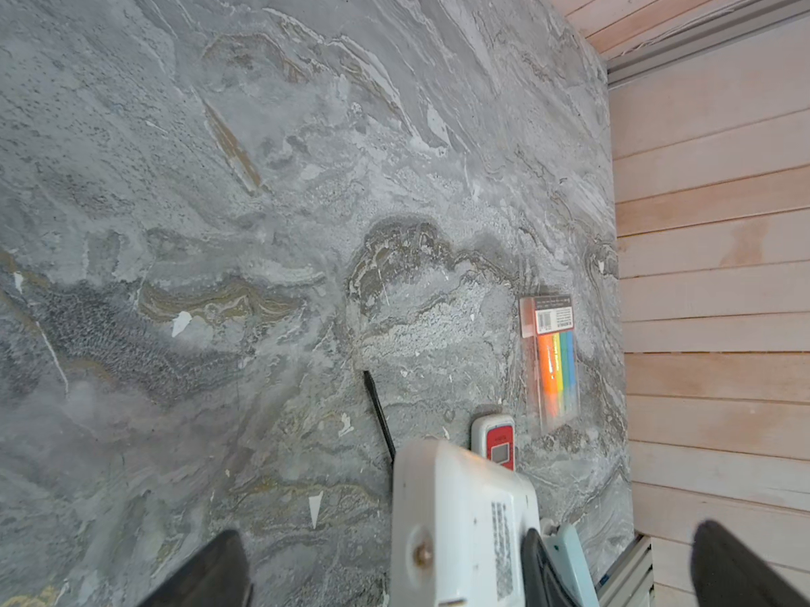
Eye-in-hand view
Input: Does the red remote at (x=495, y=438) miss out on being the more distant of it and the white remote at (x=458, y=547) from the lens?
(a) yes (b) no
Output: (b) no
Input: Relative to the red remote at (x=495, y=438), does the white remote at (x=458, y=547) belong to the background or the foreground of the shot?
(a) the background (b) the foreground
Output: (b) the foreground
